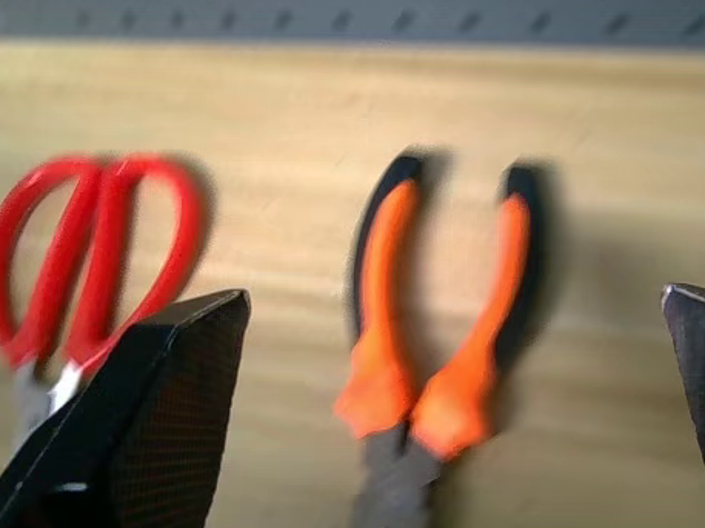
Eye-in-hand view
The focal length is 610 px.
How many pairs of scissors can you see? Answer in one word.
One
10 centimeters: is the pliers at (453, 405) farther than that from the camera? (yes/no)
Yes.
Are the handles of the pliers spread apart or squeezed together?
Spread apart
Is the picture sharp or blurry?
The picture is rather blurry, with soft edges on the tools and the surface.
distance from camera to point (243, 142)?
It's about 23.4 centimeters away.
